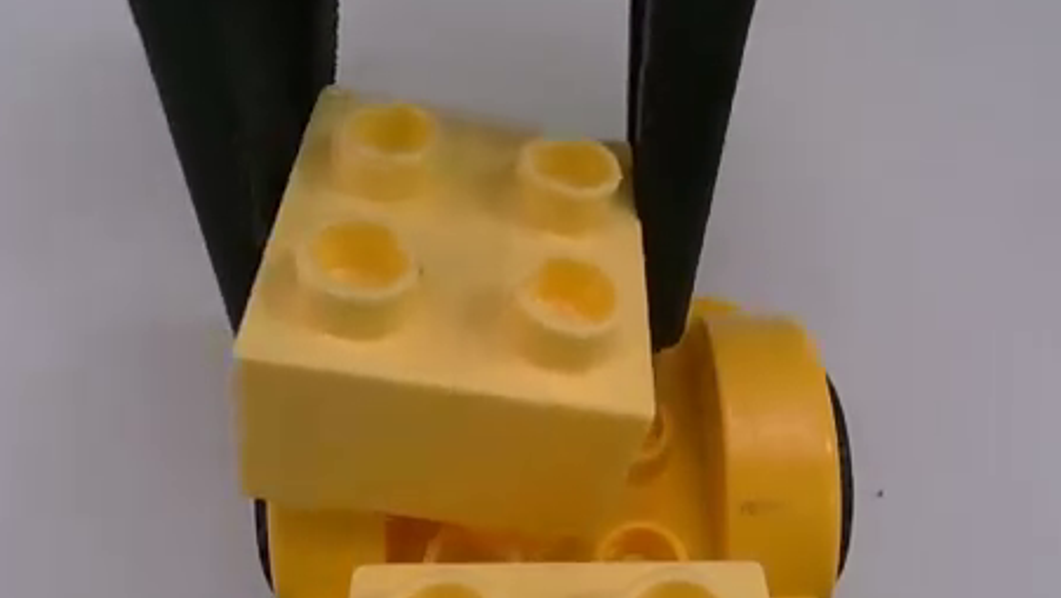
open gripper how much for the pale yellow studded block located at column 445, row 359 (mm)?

33

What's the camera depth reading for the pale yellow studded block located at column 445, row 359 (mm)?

74

